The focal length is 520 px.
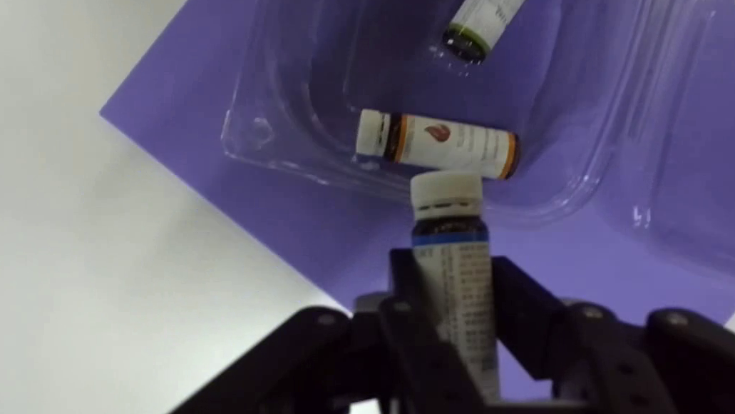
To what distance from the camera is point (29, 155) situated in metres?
0.26

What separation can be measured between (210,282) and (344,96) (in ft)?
0.39

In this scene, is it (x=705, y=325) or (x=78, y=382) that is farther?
(x=78, y=382)

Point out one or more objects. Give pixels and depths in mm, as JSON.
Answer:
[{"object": "small bottle", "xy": [450, 198], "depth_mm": 162}, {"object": "green-banded bottle", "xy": [494, 8], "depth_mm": 254}, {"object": "orange-banded bottle", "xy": [454, 143], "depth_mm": 250}]

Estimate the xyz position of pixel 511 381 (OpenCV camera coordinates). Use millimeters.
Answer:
(79, 96, 286)

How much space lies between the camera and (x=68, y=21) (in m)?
0.26

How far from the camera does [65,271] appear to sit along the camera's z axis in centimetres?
26.6

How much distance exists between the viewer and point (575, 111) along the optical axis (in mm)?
281

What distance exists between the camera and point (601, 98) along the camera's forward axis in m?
0.28

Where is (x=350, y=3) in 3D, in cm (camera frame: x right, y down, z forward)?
(-0.9, -10.2, 26.9)

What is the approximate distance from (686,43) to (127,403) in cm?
35.2

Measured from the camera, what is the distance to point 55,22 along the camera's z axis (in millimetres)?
260

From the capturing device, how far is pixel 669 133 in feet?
0.94

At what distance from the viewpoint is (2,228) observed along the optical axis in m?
0.26

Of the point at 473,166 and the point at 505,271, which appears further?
the point at 473,166

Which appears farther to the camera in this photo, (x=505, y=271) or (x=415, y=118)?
(x=415, y=118)

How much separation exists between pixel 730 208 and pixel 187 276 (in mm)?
297

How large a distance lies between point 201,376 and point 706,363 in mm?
236
